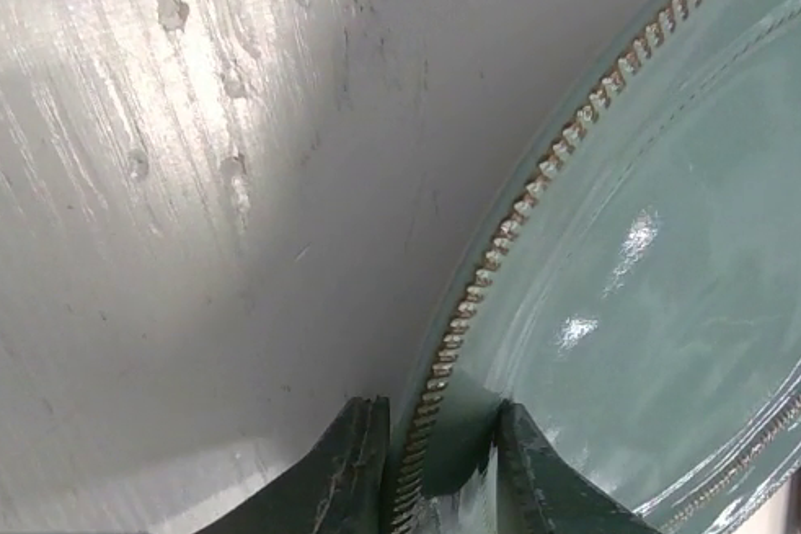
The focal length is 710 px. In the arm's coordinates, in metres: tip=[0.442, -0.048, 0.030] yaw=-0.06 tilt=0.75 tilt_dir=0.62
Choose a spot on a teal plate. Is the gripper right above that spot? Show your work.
Teal plate: at (780, 141)
Going straight down, the gripper lands at: (448, 434)
Offset right in the picture ≈ 0.092 m
Offset up in the picture ≈ 0.054 m
Picture right, in the arm's axes = (cos(yaw), sin(yaw)) = (cos(-0.06), sin(-0.06)) = (0.998, -0.060)
Picture up, in the arm's axes = (-sin(yaw), cos(yaw)) = (0.060, 0.998)
Move = offset right × picture right + offset up × picture up = 0.092 × (0.998, -0.060) + 0.054 × (0.060, 0.998) = (0.095, 0.048) m
Goal = tip + move = (0.442, -0.048) + (0.095, 0.048) = (0.537, 0.000) m
Distance to move = √(0.095² + 0.048²) = 0.106 m
Lined up (within 0.02 m)? 0.106 ≥ 0.02, so no
